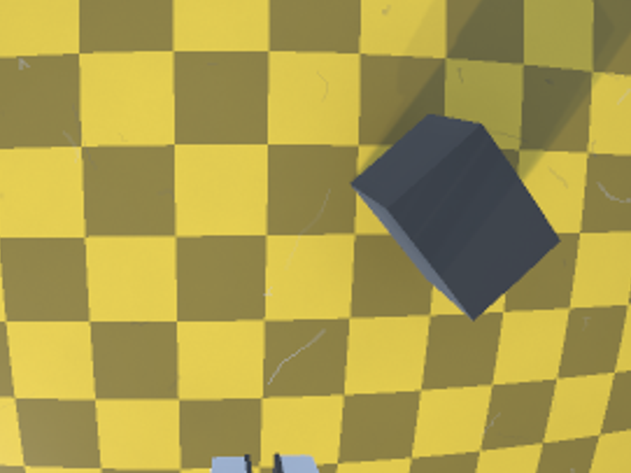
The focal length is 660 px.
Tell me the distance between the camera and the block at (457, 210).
Approx. 134 millimeters.
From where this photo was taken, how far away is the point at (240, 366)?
Approx. 166 millimeters.
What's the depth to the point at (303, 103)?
Approx. 154 millimeters.
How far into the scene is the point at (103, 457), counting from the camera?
Approx. 166 millimeters.
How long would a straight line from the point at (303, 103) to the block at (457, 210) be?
Approx. 45 millimeters.
